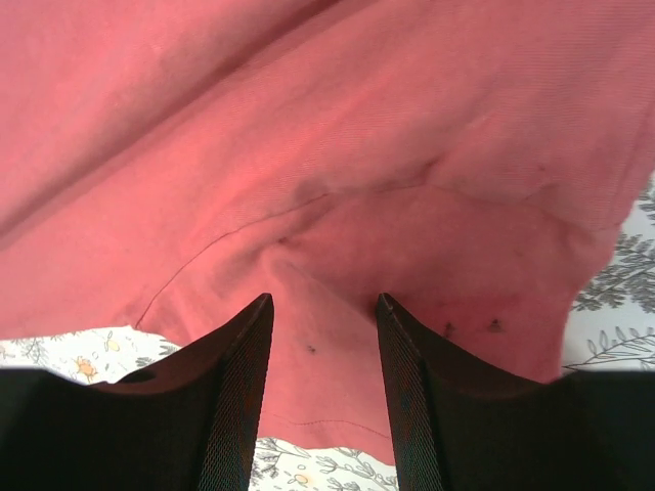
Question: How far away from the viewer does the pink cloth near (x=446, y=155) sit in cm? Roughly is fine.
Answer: 13 cm

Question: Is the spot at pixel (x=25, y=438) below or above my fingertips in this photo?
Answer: Below

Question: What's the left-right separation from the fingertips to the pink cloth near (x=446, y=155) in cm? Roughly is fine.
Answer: Right: 4 cm

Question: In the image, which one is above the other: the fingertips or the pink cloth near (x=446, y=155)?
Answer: The pink cloth near (x=446, y=155)

